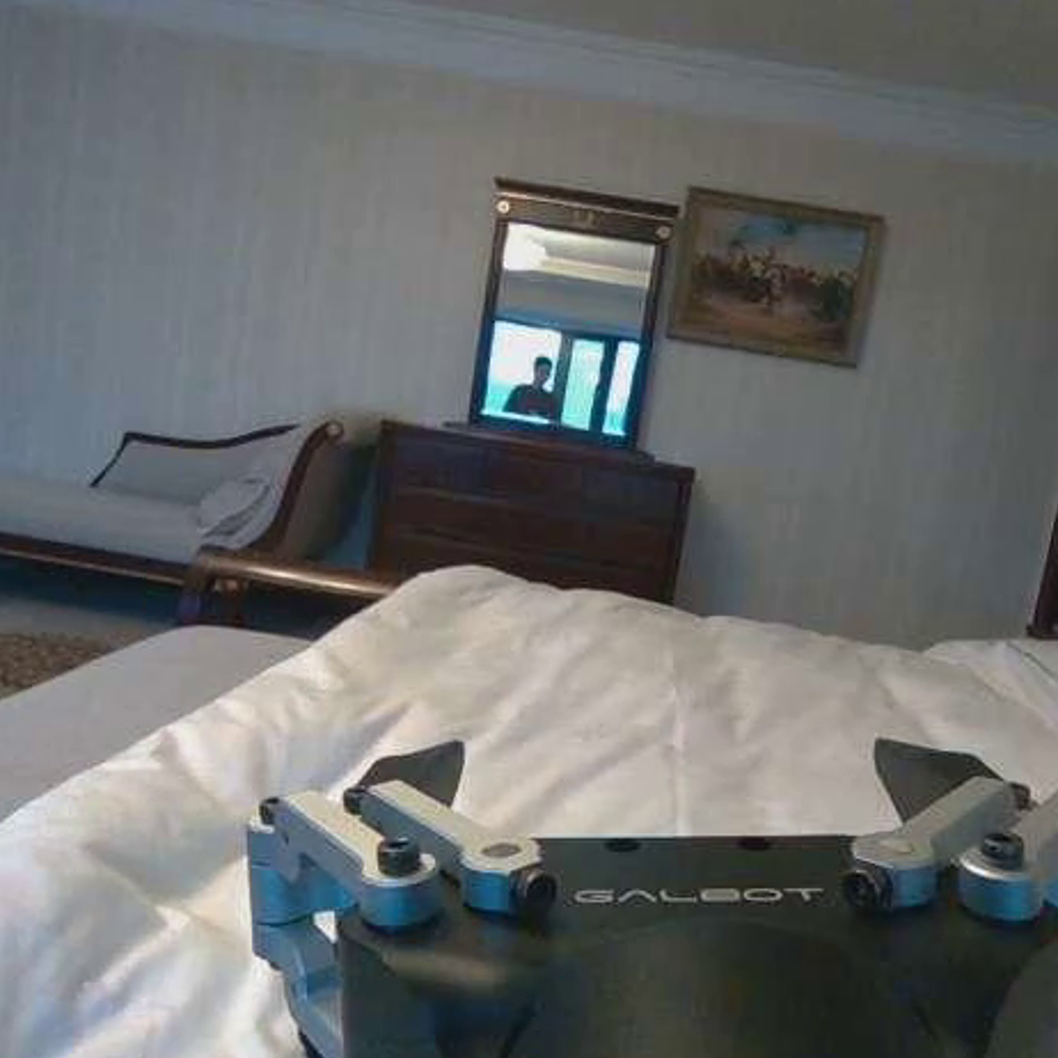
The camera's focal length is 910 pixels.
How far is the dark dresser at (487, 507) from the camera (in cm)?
336.0
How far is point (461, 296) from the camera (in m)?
3.72
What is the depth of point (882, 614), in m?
3.84
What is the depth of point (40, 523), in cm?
311.9
